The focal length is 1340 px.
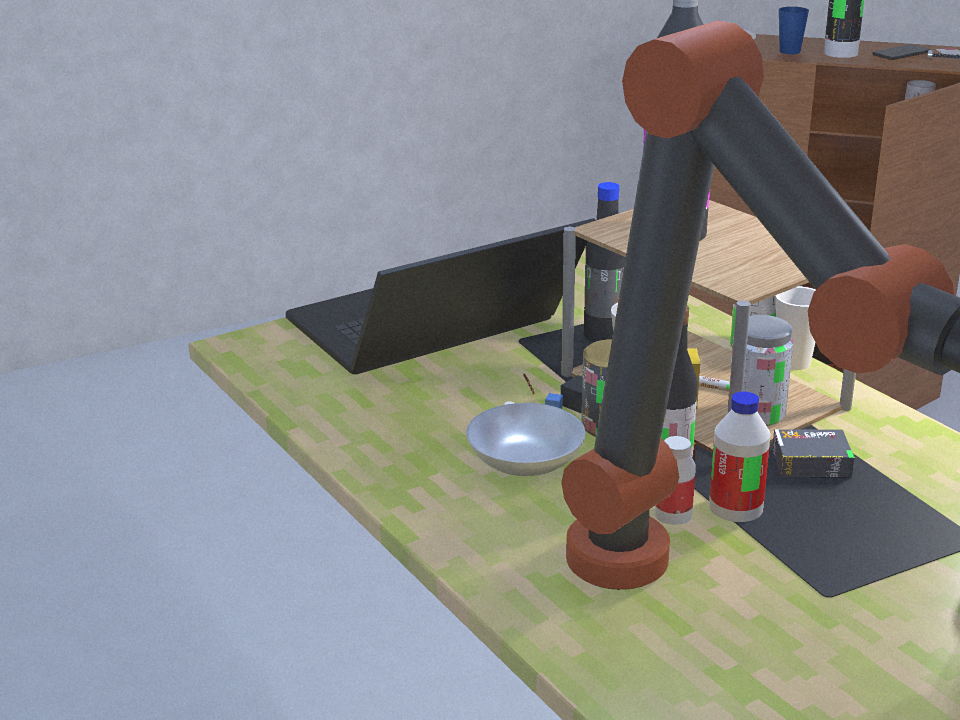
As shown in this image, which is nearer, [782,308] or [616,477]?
[616,477]

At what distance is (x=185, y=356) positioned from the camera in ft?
13.187

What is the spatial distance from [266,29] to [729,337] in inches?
91.89

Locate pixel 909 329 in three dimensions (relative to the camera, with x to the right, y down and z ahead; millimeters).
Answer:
(350, -25, 1093)

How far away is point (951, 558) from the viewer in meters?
1.477

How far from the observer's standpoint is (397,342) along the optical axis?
1871mm

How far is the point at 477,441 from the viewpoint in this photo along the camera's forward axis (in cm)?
167.2

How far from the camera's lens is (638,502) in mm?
1391

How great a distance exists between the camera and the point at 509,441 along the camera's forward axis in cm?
170.2

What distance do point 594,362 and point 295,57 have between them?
254.6 centimetres

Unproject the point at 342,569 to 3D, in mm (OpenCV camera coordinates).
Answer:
(-312, 476, 3050)

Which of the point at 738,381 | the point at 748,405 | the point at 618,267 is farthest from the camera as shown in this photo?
the point at 618,267

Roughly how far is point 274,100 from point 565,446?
256.4 centimetres

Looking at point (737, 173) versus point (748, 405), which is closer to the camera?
point (737, 173)

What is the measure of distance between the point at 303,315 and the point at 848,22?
2.020 meters

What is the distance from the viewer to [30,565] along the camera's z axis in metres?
3.080

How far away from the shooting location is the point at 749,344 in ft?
5.504
